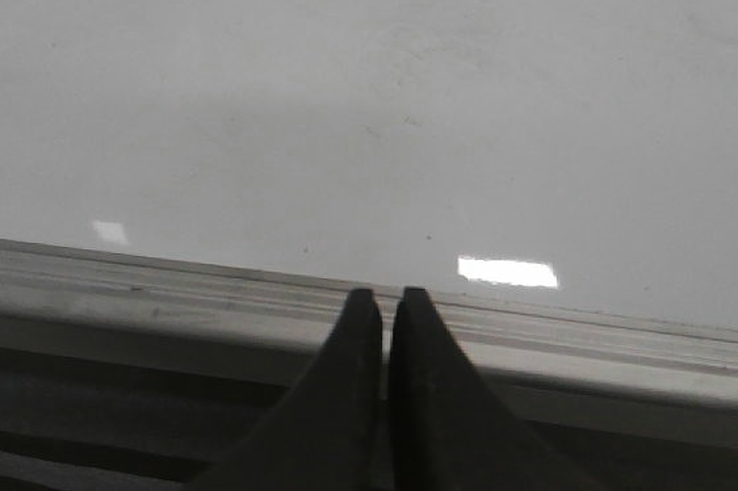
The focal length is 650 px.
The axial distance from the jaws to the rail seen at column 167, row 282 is 2.5 inches.
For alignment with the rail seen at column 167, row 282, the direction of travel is left.
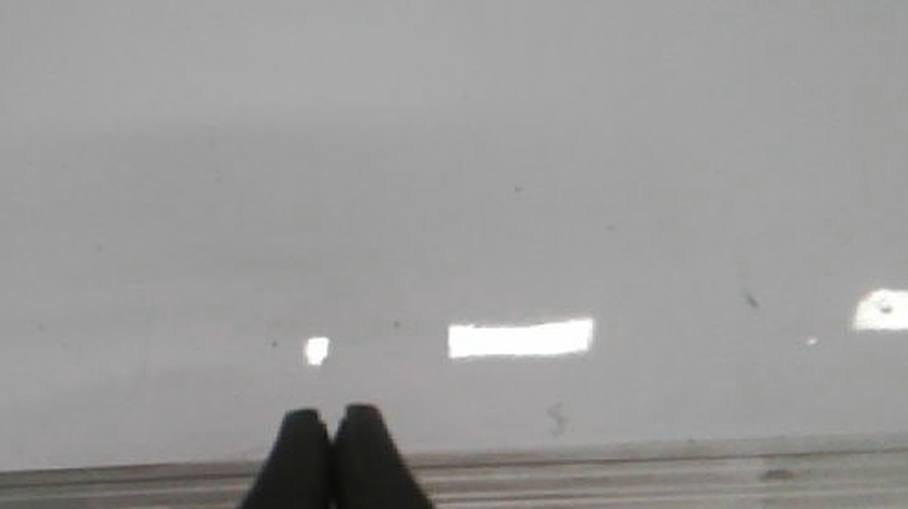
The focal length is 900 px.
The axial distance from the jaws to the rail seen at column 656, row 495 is 1.4 inches.
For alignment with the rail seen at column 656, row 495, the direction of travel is right.
